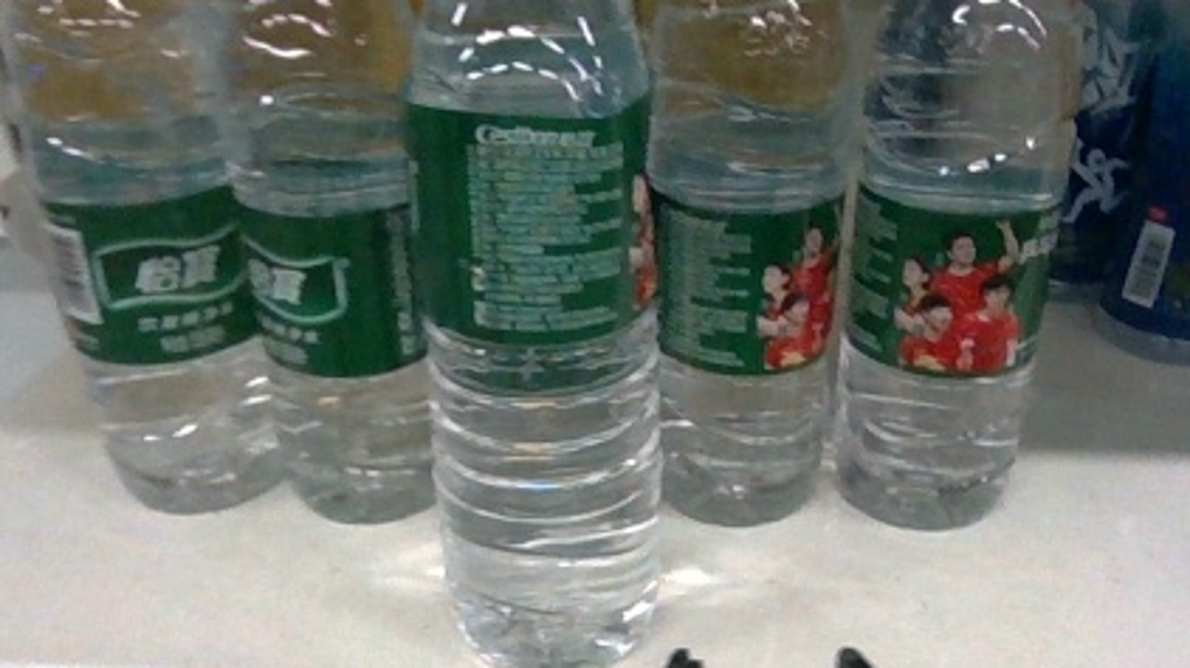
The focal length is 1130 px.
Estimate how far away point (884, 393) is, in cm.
37.1
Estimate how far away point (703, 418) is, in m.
0.372
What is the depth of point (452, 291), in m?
0.266
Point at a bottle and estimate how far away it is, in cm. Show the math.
Pixel: (528, 91)
Endpoints: (415, 232), (643, 225)
Span in the image = √((643 - 415)² + (232 - 225)²) = 228 px
True span ≈ 5.3 cm
Distance from the camera = focal length × true span / span in the image = 1130 × 5.3 / 228 = 26.3 cm
